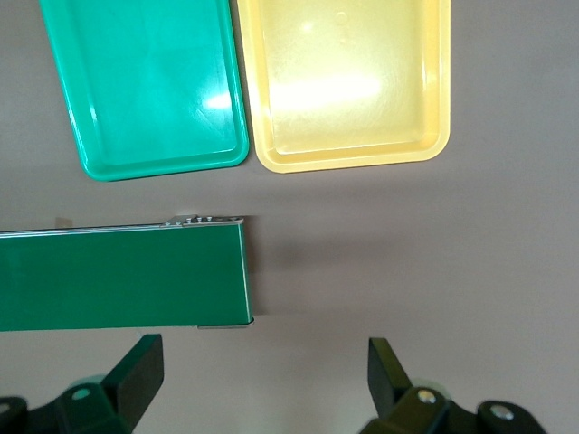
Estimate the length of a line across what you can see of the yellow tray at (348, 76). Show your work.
Actual size ≈ 26.5 cm
Edge pixels: (248, 86), (449, 86)
Apparent size = 449 - 248 = 201 px
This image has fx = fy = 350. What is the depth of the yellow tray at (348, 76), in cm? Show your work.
Depth = focal length · actual size / apparent size = 350 · 26.5 / 201 = 46.1 cm
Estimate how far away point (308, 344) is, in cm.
58.7
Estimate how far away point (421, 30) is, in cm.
46.4
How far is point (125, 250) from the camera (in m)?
0.49
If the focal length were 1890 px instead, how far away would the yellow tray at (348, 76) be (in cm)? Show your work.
Depth = focal length · actual size / apparent size = 1890 · 26.5 / 201 = 249.2 cm
